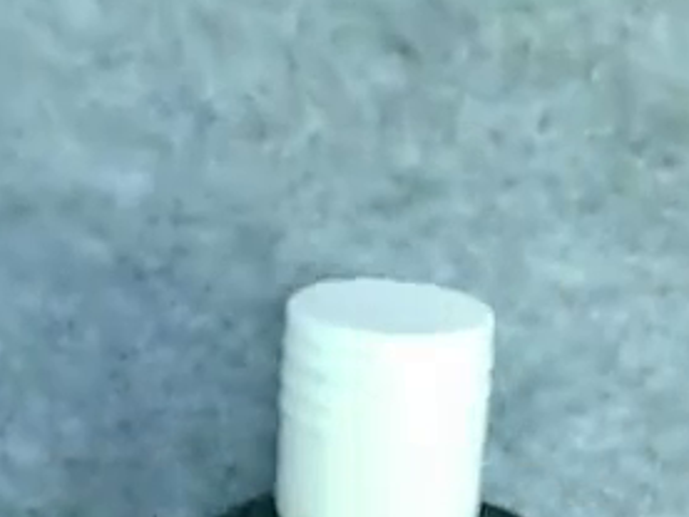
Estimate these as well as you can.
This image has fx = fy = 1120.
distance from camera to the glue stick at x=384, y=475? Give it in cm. Estimated at 10.3 centimetres.
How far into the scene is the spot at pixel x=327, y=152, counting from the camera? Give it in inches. 4.4 inches, roughly.
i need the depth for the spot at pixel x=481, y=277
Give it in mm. 113 millimetres from the camera.
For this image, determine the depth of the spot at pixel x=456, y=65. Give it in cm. 10.8 centimetres from the camera.
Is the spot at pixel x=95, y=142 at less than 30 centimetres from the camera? Yes.
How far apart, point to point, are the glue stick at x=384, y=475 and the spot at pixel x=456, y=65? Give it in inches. About 1.6 inches.
